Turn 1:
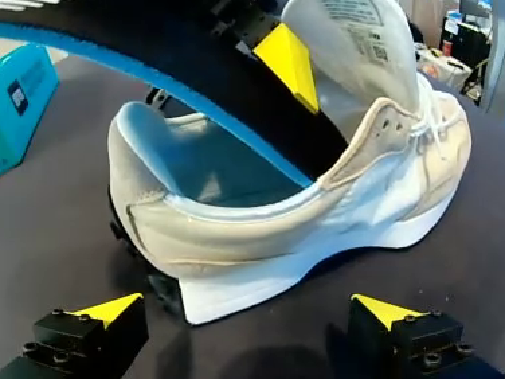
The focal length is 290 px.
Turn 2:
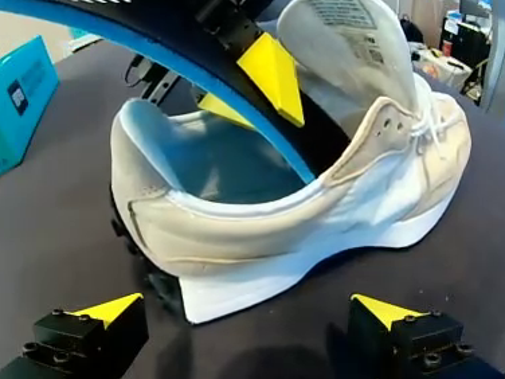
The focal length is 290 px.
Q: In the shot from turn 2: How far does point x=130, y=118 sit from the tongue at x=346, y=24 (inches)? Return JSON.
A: {"answer_in": 4.7}
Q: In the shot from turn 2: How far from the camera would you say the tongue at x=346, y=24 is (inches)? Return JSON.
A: {"answer_in": 5.1}
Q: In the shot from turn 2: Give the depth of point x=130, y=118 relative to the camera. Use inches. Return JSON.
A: {"answer_in": 4.3}
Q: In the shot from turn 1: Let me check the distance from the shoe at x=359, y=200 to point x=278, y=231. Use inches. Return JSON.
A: {"answer_in": 1.8}
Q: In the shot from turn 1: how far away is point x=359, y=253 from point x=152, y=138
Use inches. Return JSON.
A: {"answer_in": 5.9}
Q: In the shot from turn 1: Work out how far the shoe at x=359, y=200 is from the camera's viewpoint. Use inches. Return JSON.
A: {"answer_in": 5.2}
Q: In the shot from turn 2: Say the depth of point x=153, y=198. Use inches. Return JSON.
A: {"answer_in": 4.4}
